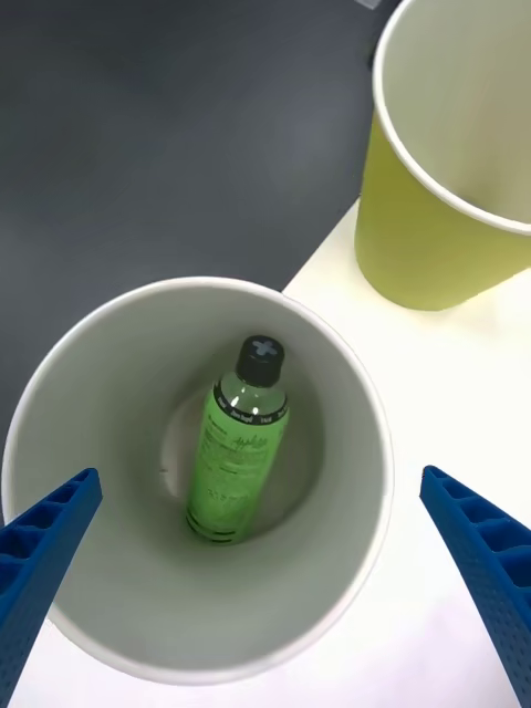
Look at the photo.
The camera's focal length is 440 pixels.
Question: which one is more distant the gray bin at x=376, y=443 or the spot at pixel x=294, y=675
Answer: the spot at pixel x=294, y=675

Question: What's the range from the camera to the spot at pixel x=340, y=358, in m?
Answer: approximately 0.244 m

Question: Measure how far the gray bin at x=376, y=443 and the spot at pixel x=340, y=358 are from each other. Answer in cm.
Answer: approximately 5.0 cm

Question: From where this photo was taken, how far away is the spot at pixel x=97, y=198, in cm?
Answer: approximately 134.3 cm

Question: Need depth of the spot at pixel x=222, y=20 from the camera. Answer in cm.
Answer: approximately 148.3 cm

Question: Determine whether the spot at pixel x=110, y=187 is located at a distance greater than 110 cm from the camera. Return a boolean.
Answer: true

